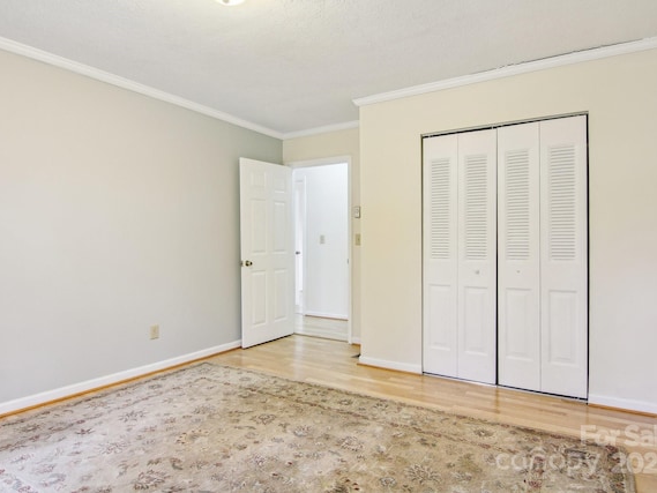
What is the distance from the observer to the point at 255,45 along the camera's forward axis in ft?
9.11

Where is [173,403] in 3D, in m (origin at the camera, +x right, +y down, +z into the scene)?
(-1.10, 1.11, 2.91)

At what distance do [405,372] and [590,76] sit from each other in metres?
2.69

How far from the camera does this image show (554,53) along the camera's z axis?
2.89m

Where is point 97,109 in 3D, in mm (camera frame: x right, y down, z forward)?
(-1828, -1087, 3254)

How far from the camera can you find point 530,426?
99.1 inches

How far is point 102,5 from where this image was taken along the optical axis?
230cm

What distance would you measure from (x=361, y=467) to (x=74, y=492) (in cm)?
135

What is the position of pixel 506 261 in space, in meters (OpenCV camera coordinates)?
(1.39, 0.12, 3.20)

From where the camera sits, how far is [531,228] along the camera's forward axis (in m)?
3.09

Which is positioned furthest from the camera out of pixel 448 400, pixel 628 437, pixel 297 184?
pixel 297 184

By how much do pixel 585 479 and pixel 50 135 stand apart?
389cm

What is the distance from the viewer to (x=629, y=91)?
2749 mm

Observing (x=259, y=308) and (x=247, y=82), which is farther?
(x=259, y=308)

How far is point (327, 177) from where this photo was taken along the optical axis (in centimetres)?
643

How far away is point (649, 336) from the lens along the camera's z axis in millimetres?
2686

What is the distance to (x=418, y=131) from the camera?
3.55 m

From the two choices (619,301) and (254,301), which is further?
(254,301)

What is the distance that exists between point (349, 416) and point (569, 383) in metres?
1.64

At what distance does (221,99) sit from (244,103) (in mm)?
220

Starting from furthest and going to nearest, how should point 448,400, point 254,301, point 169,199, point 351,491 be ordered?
point 254,301 > point 169,199 > point 448,400 > point 351,491

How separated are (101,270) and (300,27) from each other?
2368mm

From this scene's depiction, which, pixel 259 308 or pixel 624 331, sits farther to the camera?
pixel 259 308
